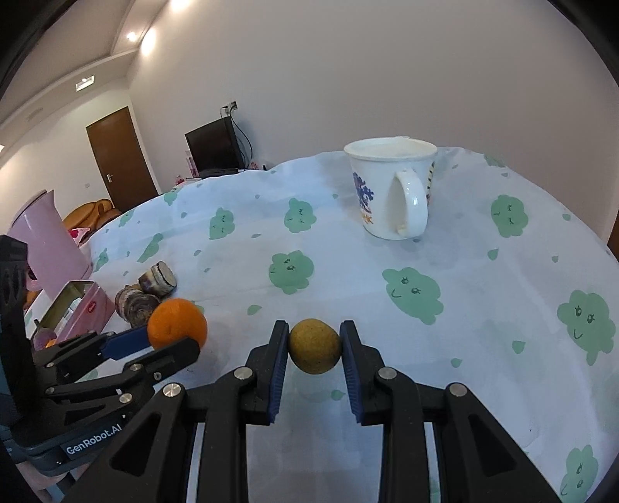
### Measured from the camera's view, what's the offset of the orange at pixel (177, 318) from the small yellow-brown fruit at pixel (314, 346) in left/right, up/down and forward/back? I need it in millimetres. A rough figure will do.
left by 89; up by 2; forward by 32

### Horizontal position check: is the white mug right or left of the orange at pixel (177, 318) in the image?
right

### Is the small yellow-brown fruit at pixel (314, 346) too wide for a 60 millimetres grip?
no

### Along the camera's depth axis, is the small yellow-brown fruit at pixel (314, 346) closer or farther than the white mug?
closer

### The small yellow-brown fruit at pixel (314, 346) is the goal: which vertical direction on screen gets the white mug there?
down

